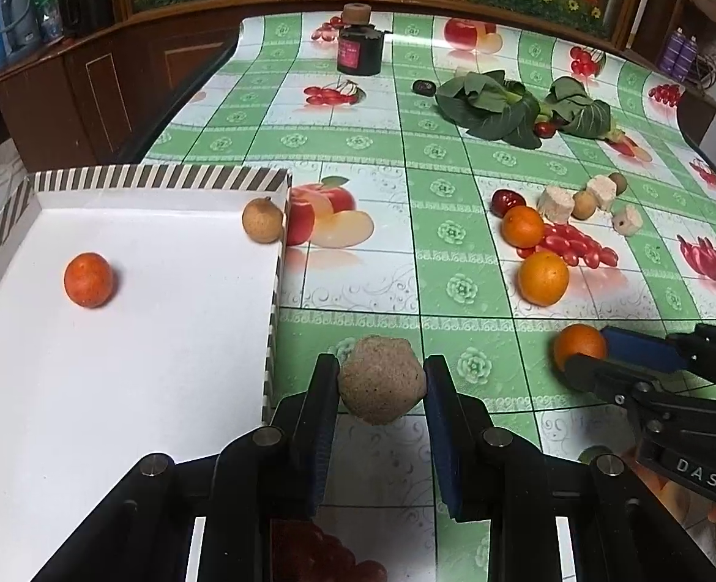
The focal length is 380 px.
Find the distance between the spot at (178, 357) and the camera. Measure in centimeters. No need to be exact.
18 centimeters or so.
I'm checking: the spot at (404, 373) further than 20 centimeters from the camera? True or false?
false
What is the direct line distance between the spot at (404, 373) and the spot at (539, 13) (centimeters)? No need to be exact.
That's roughly 144 centimeters.
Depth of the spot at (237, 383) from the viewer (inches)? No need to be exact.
7 inches.
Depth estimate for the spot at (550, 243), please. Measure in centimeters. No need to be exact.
It's roughly 26 centimeters from the lens.
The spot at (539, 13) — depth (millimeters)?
Maybe 945 millimeters.
